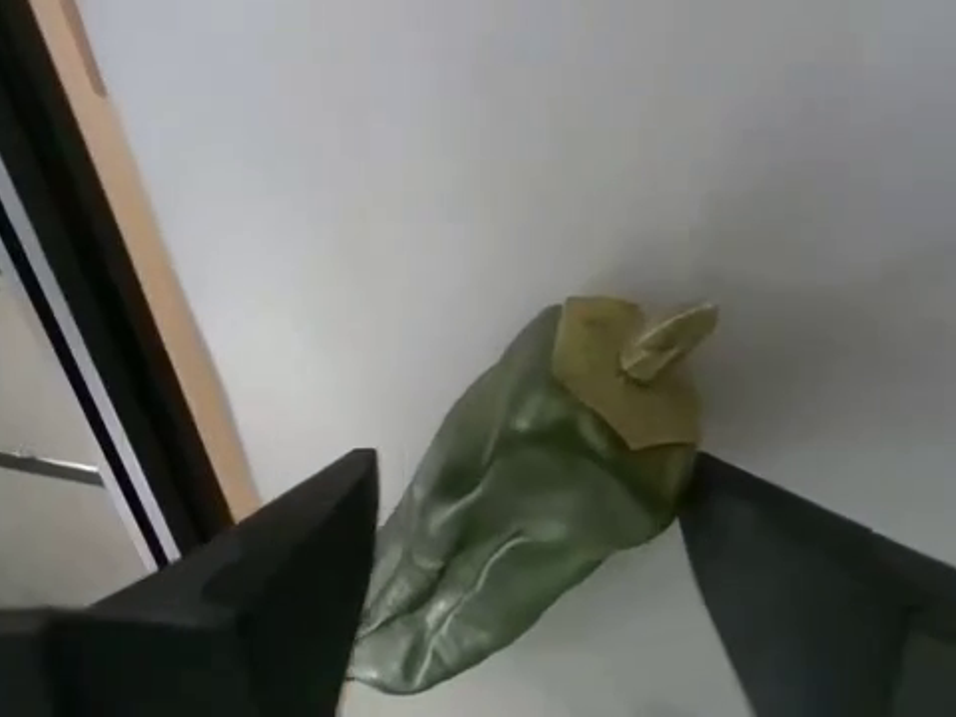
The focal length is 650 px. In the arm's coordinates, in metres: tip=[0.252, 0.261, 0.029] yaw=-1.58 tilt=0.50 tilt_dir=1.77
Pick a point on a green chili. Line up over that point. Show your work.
Green chili: at (514, 488)
Going straight down, the gripper lands at: (531, 476)
Error right in the picture ≈ 0.003 m
Error up in the picture ≈ 0.006 m
Picture right, in the arm's axes = (cos(yaw), sin(yaw)) = (cos(-1.58), sin(-1.58)) = (-0.009, -1.000)
Picture up, in the arm's axes = (-sin(yaw), cos(yaw)) = (1.000, -0.009)
Move = error right * picture right + error up * picture up = 0.003 * (-0.009, -1.000) + 0.006 * (1.000, -0.009) = (0.006, -0.003) m
Target = tip + move = (0.252, 0.261) + (0.006, -0.003) = (0.258, 0.258) m
Distance to move = sqrt(0.006^2 + (-0.003)^2) = 0.007 m
Lined up before the move (within 0.02 m)? 0.007 < 0.02, so yes
